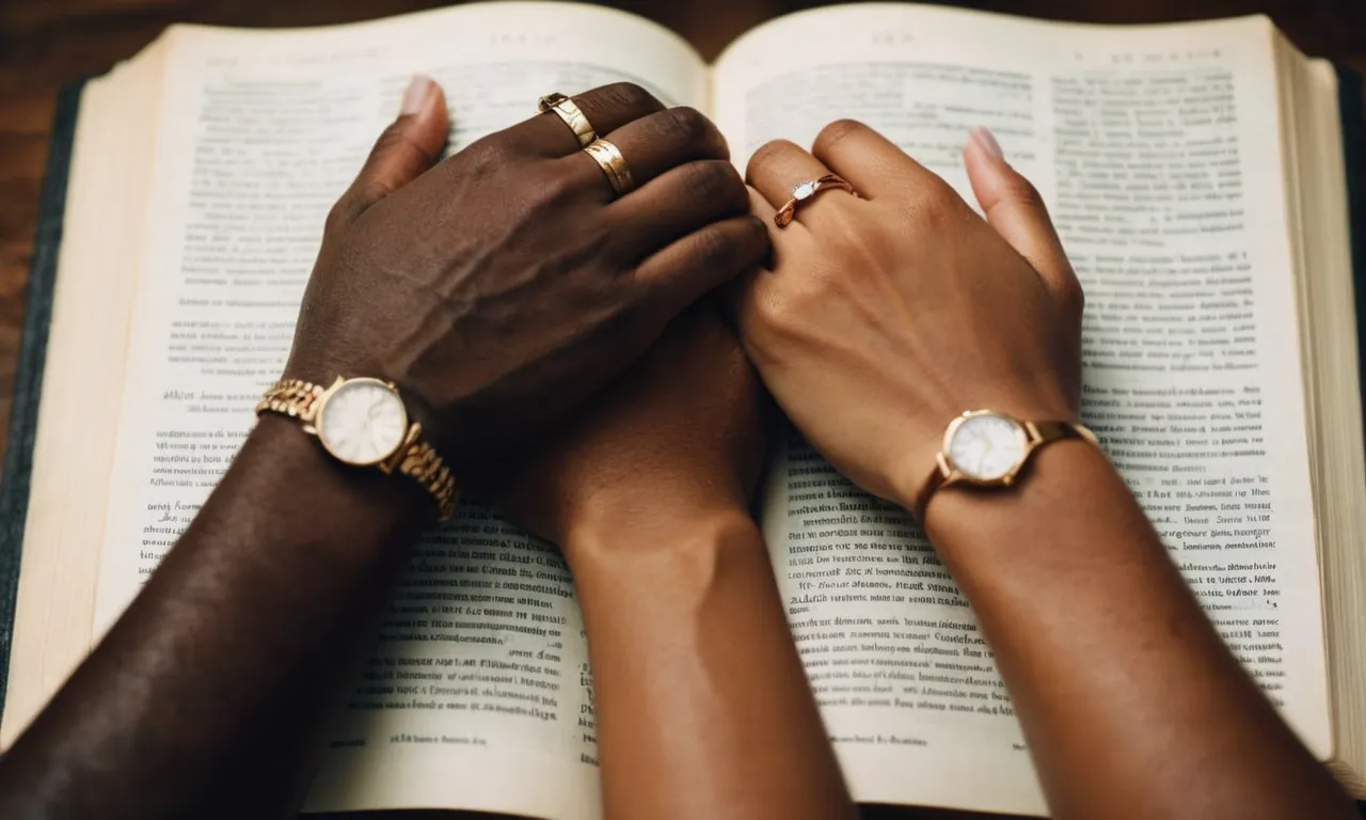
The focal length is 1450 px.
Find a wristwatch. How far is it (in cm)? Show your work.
Pixel: (365, 429)
Edges: (278, 381), (454, 479)
Span in the image = √((454 − 278)² + (479 − 381)²) = 201 px
Physical span ≈ 6.4 cm
Distance = focal length × physical span ÷ span in the image = 1450 × 6.4 ÷ 201 = 46.2 cm
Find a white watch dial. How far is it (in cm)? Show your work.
Pixel: (362, 421)
Edges: (318, 434), (406, 410)
Span in the image = √((406 − 318)² + (434 − 410)²) = 91 px
Physical span ≈ 2.9 cm
Distance = focal length × physical span ÷ span in the image = 1450 × 2.9 ÷ 91 = 46.2 cm
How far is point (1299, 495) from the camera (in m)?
0.525
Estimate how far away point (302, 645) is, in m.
0.438
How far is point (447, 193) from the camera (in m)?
0.496
